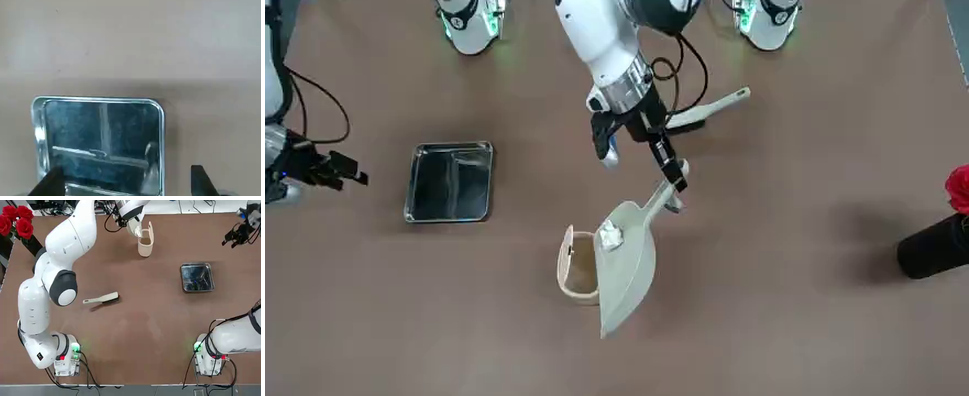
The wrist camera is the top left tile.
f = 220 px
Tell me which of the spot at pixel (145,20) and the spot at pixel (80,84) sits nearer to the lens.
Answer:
It looks like the spot at pixel (145,20) is nearer.
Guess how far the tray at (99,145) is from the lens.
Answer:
Roughly 16.5 inches.
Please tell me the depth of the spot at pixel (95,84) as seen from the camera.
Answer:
The depth is 16.1 inches.
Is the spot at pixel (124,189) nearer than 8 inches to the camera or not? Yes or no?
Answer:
No.
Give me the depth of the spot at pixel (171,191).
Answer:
That's 15.6 inches.
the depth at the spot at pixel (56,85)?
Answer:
Estimated at 17.2 inches.
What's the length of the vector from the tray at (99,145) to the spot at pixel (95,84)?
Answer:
4.6 inches or so.
